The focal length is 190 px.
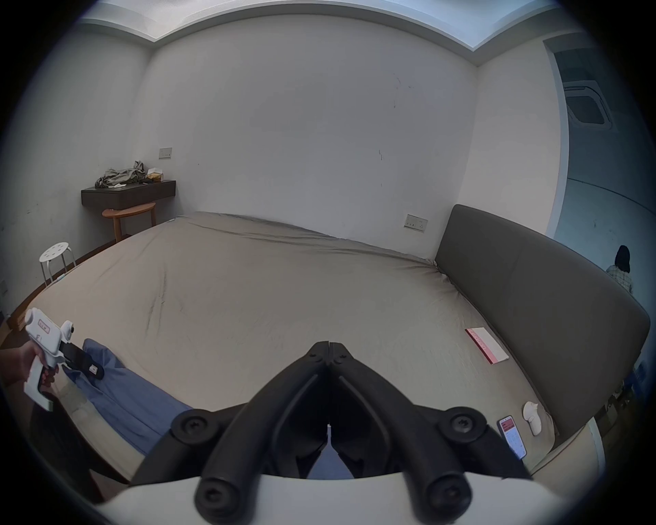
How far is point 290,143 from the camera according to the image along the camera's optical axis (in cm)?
115.3

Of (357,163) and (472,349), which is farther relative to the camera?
(357,163)

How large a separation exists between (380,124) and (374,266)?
3.157ft

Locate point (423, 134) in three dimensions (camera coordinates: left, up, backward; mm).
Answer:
(-679, 916, -1078)

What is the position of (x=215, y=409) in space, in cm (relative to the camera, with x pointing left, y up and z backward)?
(21.6, -28.1, -26.2)

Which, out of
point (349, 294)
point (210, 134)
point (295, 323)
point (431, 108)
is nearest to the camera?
point (295, 323)

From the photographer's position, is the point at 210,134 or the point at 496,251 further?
the point at 210,134

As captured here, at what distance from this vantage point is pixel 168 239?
0.81 m

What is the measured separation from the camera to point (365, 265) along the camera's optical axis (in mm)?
1066

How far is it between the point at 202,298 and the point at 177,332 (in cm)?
15.7

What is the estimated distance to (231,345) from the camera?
0.42m

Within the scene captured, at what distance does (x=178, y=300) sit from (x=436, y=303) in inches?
41.23

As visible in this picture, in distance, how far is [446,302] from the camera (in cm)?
86.4

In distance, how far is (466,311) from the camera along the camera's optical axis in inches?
31.78

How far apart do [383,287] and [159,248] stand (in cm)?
110.1

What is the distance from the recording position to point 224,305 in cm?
53.5

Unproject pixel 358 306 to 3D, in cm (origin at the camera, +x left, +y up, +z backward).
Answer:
(-11.5, -15.8, -69.8)

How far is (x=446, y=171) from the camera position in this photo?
1.17 metres

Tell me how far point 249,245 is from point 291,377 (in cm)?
97.8

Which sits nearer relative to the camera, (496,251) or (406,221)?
(496,251)

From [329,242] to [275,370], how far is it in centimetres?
96.1

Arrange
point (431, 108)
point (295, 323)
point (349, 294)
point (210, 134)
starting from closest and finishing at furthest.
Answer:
point (295, 323)
point (349, 294)
point (431, 108)
point (210, 134)

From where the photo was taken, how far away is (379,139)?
1126mm
